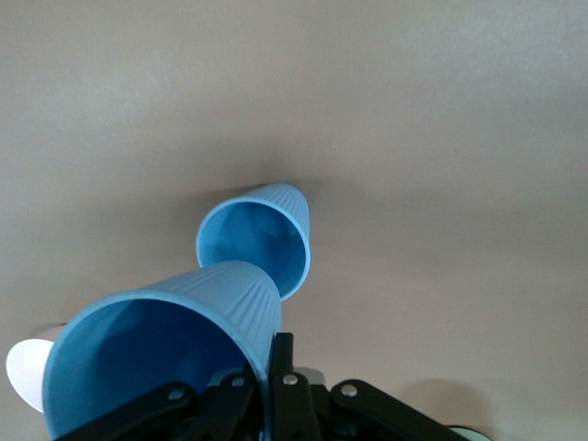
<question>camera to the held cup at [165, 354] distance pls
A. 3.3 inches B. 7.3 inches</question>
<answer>B.</answer>
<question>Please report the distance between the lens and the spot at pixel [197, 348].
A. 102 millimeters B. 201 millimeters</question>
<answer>B.</answer>
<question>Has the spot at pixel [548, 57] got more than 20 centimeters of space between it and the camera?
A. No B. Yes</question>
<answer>B.</answer>
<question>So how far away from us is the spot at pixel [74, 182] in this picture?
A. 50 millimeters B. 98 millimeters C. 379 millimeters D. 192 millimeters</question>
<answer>C.</answer>
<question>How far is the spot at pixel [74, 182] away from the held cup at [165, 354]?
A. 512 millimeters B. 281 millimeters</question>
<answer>B.</answer>
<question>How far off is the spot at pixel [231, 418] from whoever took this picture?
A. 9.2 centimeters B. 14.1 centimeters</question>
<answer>A.</answer>
